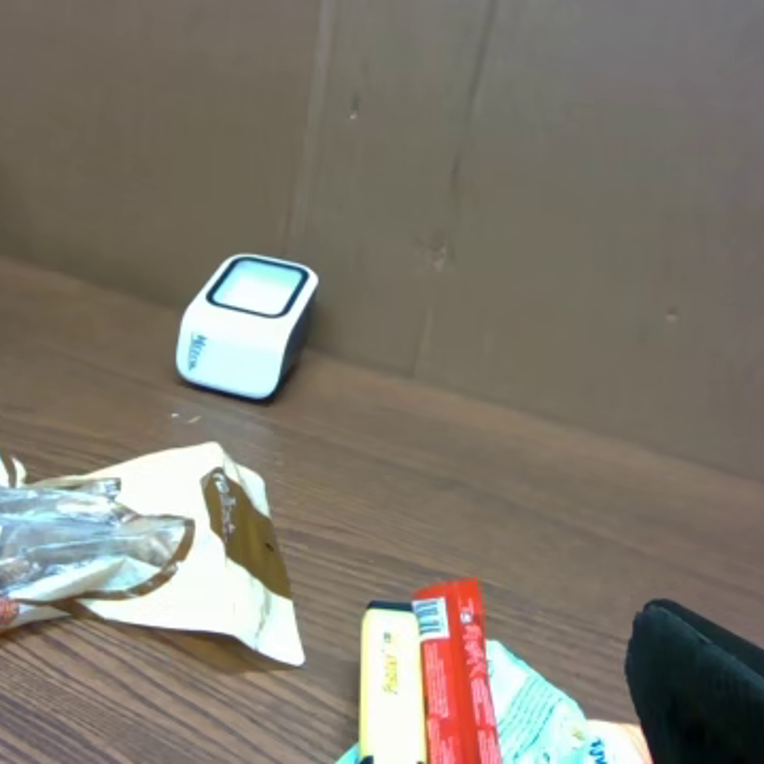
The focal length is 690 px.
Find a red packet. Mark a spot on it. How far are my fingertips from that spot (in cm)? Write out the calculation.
Where the fingertips would meet: at (300, 632), depth: about 9.5 cm
Red packet: at (446, 603), depth: about 32.8 cm
Ahead = object depth - fingertip depth = 32.8 - 9.5 = 23.3 cm
Right of the fingertips: about 7.0 cm
Down from the fingertips: about 7.2 cm
Distance = sqrt(ahead^2 + right^2 + down^2) = sqrt(23.3^2 + 7.0^2 + 7.2^2) = 25.4 cm
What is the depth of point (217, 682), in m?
0.311
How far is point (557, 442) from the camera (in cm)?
57.5
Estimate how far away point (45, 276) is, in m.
0.777
